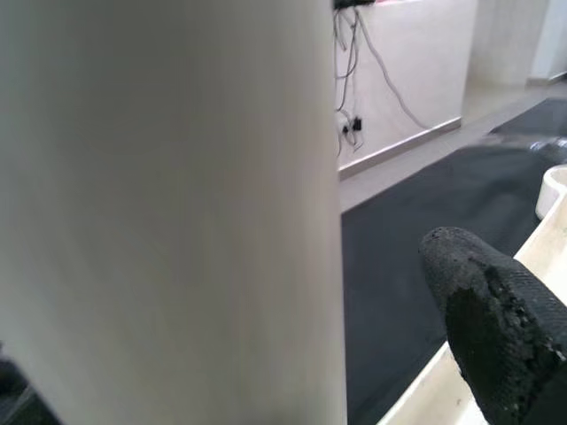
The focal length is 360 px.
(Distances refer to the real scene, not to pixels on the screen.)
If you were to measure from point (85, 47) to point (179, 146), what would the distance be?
0.048 ft

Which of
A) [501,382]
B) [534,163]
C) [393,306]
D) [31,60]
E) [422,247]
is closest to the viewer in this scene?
[31,60]

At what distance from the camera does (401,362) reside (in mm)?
200

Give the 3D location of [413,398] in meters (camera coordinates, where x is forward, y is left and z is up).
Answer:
(0.157, -0.056, -0.082)

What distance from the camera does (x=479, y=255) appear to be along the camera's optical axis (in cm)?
7.8

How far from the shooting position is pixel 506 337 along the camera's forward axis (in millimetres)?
62

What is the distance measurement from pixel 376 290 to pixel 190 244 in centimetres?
21.7

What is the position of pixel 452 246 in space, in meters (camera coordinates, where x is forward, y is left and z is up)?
(0.086, -0.040, -0.009)

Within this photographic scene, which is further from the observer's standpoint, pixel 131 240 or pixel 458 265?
pixel 458 265

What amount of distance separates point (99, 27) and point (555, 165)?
443 mm

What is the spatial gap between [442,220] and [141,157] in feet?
1.007

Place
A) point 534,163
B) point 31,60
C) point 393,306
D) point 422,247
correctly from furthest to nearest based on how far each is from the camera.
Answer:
point 534,163
point 393,306
point 422,247
point 31,60

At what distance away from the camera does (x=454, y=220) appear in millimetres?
309

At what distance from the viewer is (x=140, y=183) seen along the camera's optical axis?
4.7 centimetres

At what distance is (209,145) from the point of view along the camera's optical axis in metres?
0.047

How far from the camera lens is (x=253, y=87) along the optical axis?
1.82 inches

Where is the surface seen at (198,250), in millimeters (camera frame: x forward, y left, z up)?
(52, 13, -6)

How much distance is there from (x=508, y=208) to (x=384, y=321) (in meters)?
0.174

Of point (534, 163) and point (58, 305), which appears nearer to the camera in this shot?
point (58, 305)

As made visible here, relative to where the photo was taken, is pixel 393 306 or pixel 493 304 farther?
pixel 393 306

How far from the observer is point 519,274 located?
0.069 metres

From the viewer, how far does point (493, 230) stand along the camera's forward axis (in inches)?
11.49
